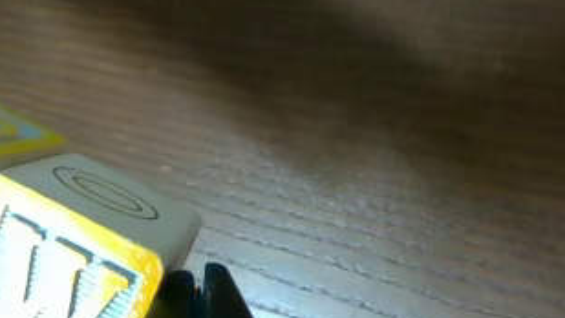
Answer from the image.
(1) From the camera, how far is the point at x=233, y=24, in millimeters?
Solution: 180mm.
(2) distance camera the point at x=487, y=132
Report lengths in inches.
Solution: 6.5in.
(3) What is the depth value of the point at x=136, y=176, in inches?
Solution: 7.4in.
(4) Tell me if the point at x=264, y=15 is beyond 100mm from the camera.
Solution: Yep.
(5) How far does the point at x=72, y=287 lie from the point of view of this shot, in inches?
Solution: 3.5in.
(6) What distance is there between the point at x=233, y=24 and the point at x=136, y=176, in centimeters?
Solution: 5.7cm.
